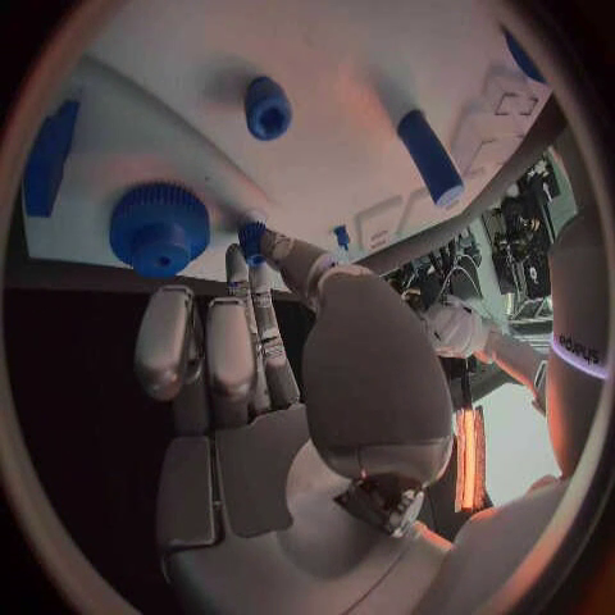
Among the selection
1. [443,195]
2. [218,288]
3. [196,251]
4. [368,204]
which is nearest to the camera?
[443,195]

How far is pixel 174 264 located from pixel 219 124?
7.4 cm

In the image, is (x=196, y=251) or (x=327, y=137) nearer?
(x=327, y=137)

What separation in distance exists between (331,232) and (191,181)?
0.477 ft

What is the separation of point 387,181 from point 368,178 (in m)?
0.03

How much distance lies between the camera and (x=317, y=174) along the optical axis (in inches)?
3.57

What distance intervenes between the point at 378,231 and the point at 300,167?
15.4cm

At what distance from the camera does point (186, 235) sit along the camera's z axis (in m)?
0.08

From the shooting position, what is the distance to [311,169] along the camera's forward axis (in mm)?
85

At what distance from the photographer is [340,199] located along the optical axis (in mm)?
131

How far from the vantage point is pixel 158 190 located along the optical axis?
0.06 meters

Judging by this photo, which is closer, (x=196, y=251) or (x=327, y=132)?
(x=327, y=132)

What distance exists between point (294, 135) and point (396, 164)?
0.09 meters

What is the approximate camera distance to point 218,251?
0.455 feet

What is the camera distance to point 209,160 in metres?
0.07

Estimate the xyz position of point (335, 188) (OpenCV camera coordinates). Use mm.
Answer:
(23, -68, 113)

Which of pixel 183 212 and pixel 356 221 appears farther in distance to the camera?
pixel 356 221

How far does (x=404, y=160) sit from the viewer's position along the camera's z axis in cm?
9.7

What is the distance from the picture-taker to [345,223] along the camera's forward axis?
17.5 cm

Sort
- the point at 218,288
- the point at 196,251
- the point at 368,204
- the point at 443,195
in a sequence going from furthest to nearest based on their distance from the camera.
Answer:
the point at 218,288 > the point at 368,204 > the point at 196,251 > the point at 443,195

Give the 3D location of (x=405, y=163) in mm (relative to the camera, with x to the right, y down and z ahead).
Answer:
(78, -88, 101)

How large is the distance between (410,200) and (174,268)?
0.734ft

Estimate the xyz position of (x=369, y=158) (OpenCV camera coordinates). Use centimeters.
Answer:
(4.0, -7.2, 8.5)
